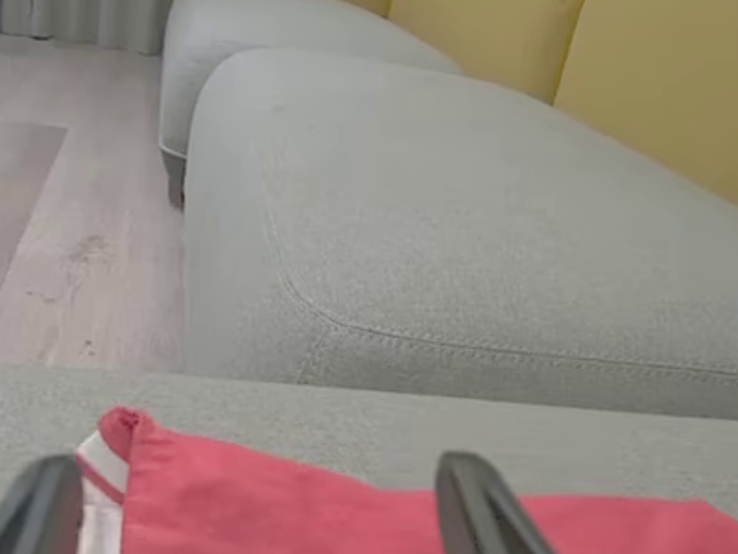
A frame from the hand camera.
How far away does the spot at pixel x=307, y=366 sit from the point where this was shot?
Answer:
553 mm
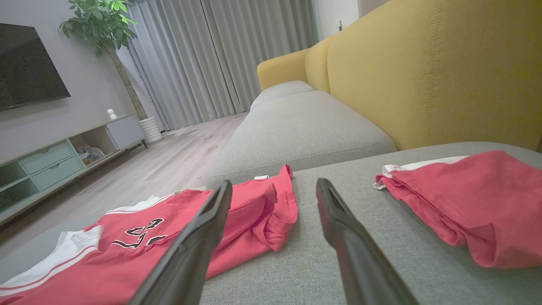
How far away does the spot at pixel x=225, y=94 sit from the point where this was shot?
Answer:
3515 mm
